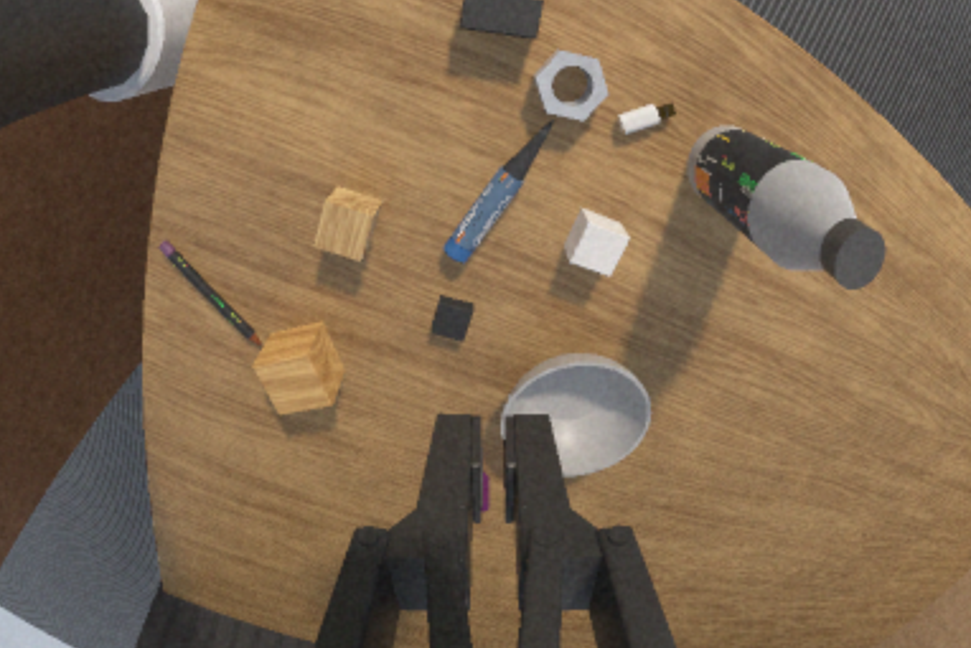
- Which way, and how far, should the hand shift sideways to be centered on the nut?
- Roughly 0.059 meters to the right for the nut.
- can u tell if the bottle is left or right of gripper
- Confirmed: right.
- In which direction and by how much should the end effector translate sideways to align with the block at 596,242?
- For the block at 596,242: 0.064 meters to the right.
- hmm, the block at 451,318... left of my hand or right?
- I'd say left.
